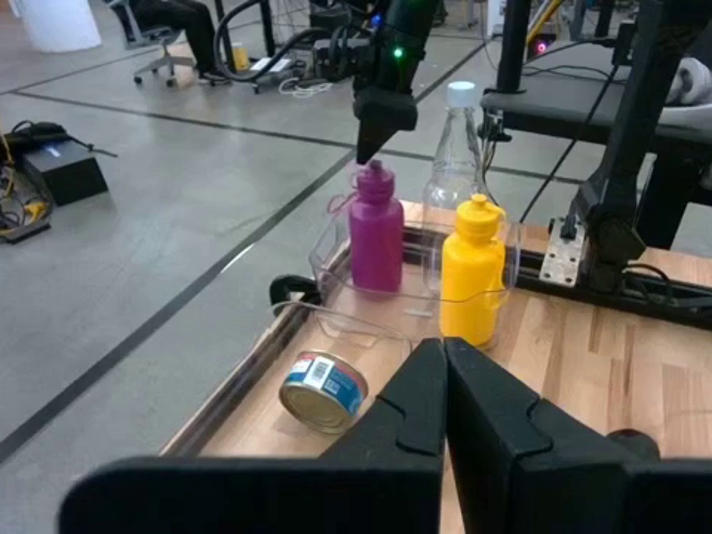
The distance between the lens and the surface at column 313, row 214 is 264 cm.
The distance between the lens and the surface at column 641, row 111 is 51 cm.
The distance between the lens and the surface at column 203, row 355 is 183 cm.
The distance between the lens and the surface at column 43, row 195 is 289 cm.
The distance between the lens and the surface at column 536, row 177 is 280 cm.
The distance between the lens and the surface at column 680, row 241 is 210 cm.
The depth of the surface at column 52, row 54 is 567 cm.
